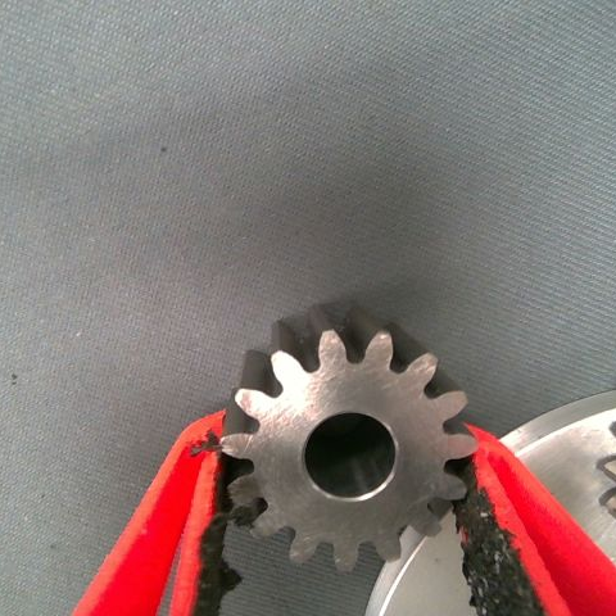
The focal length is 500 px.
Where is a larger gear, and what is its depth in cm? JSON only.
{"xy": [350, 445], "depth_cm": 8.7}
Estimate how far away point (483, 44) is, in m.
0.098
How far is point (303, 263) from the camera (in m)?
0.104
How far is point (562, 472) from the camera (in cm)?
10.8
